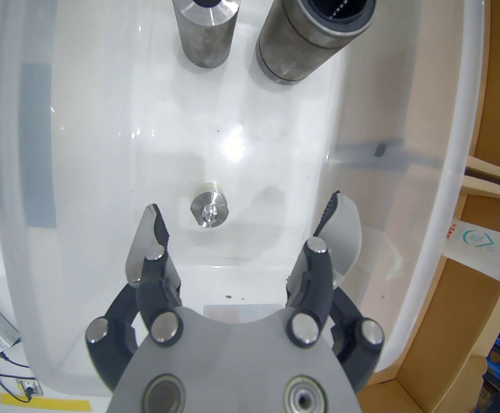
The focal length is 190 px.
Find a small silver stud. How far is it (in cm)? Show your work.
Pixel: (209, 210)
Endpoints: (200, 192), (220, 224)
Size in the image = √((220 − 200)² + (224 − 192)²) = 38 px
Real size ≈ 2.4 cm
Depth = focal length × real size ÷ size in the image = 190 × 2.4 ÷ 38 = 12.0 cm
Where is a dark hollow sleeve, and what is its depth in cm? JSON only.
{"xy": [308, 39], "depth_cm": 9.5}
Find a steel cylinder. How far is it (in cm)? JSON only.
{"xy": [204, 31], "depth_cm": 10.3}
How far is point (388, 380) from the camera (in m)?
0.27
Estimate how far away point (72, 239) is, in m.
0.15
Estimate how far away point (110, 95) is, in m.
0.14
